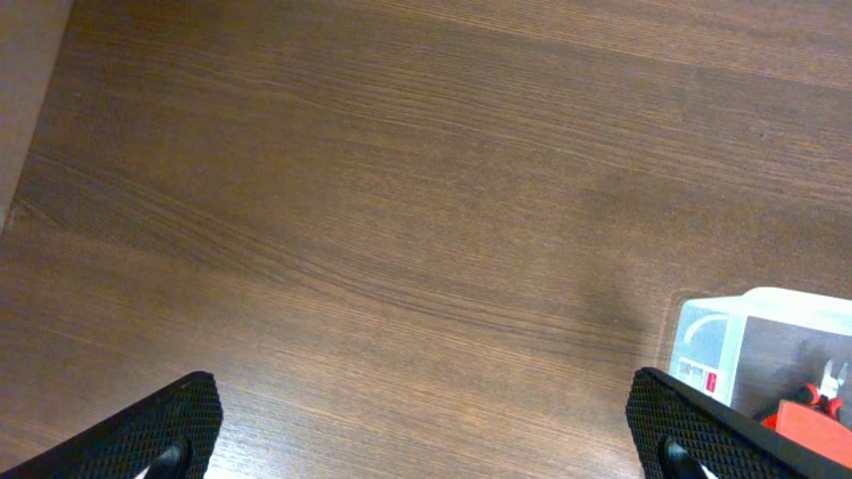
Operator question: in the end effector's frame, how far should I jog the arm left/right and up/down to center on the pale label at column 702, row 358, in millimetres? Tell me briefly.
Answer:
It's 191 mm right and 133 mm down.
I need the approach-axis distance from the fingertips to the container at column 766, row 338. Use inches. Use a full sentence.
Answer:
The fingertips would draw even with the container at column 766, row 338 after a forward move of 8.2 in.
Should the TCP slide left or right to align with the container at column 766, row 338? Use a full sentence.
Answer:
Compared with the jaws, the container at column 766, row 338 is off to the right.
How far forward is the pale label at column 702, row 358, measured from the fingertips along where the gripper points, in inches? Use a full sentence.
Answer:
Depth-wise, along the approach, the pale label at column 702, row 358 lies in front of the fingers by 6.3 in.
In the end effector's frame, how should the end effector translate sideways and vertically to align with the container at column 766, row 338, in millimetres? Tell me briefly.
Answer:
Move 278 mm right and 154 mm down.
